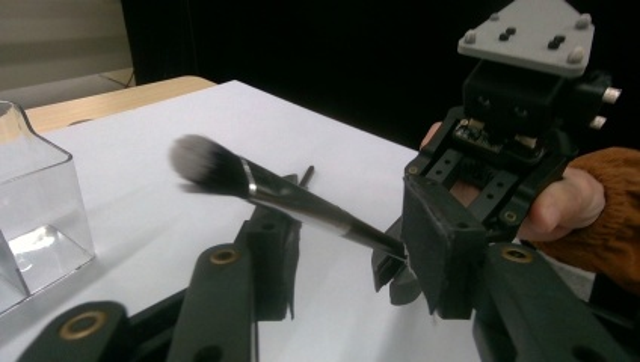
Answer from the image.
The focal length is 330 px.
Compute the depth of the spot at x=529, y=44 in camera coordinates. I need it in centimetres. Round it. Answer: The spot at x=529, y=44 sits about 15 cm away.
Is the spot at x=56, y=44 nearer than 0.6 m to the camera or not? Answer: No
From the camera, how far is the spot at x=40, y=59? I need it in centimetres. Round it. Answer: The spot at x=40, y=59 sits about 127 cm away.
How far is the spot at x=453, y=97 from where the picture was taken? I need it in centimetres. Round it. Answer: It's roughly 87 cm from the lens.
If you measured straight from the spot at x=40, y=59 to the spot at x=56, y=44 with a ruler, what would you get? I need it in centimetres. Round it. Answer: ~9 cm
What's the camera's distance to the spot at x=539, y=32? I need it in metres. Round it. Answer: Depth: 0.15 m.
